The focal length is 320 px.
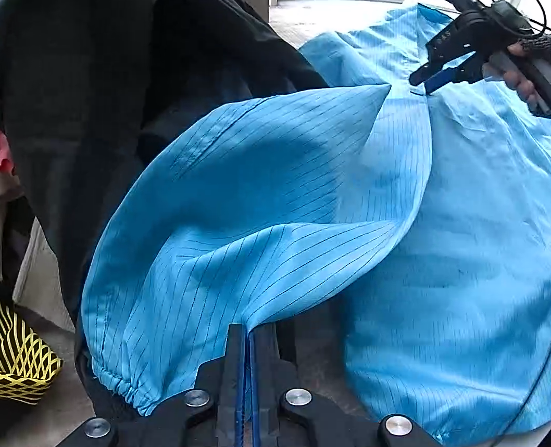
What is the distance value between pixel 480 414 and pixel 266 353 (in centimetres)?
20.7

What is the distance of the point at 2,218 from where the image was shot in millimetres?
179

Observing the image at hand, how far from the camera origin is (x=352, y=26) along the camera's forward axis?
1.422 feet

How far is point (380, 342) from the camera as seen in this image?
0.212 metres

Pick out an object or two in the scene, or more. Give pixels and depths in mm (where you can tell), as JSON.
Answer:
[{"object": "light blue pinstriped garment", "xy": [488, 235], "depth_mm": 267}, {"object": "elastic cuff", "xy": [121, 388]}]

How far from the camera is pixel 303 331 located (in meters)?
0.221

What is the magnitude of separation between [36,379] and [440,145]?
420 mm

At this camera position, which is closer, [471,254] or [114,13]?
[114,13]

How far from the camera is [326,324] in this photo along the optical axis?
225 millimetres

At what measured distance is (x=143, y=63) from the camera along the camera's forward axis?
0.540 ft

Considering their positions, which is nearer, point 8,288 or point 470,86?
point 8,288

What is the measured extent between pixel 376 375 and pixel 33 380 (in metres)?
0.238

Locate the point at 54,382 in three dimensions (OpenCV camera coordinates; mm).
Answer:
(-169, 120, 181)

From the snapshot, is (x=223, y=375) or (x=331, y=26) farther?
(x=331, y=26)

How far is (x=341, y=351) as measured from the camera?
21.4 cm

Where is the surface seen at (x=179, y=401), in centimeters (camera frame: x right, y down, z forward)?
(-2.4, 4.6, 7.1)

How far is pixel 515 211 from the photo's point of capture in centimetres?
28.1

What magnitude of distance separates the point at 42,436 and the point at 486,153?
0.522m
